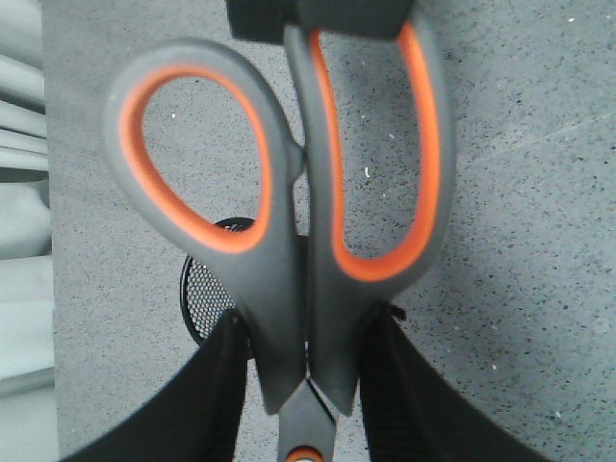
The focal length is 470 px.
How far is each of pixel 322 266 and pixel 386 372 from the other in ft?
0.110

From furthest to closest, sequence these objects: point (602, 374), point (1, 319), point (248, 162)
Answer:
point (1, 319) > point (248, 162) > point (602, 374)

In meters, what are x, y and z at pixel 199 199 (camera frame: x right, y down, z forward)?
(-0.105, -0.012, 0.457)

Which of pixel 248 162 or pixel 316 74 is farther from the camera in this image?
pixel 248 162

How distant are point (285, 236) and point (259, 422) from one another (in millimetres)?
320

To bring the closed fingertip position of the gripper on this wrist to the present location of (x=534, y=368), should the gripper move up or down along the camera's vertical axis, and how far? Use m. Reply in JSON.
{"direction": "down", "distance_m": 0.062}

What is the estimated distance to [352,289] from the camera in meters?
0.117

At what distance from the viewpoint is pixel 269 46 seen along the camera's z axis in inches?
17.33

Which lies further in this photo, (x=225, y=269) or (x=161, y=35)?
(x=161, y=35)

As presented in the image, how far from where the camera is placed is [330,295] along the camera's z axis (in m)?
0.117

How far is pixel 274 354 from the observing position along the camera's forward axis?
4.58 inches

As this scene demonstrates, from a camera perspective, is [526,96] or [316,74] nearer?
[316,74]

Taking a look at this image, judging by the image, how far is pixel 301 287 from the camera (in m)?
0.120

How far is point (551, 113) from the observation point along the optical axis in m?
0.309

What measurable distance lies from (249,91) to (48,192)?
0.593m

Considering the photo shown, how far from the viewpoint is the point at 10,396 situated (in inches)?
19.66

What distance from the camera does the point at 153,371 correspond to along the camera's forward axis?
45.2 cm

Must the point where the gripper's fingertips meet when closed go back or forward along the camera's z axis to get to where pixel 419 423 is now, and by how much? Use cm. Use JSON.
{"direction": "back", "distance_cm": 4.6}

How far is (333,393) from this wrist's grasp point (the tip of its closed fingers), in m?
0.015

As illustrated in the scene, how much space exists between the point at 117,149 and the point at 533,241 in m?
0.275

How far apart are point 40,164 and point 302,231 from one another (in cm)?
40.8

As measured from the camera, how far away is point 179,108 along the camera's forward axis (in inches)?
19.31

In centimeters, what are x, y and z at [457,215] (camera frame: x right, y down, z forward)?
(10.3, 0.2, 33.0)

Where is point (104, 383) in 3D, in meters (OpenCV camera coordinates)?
(-0.206, 0.173, 0.483)

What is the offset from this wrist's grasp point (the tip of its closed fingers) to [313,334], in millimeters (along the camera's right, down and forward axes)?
(2, -2, 2)

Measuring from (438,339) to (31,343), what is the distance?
0.437 metres

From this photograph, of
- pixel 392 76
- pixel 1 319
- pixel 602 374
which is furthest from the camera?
pixel 1 319
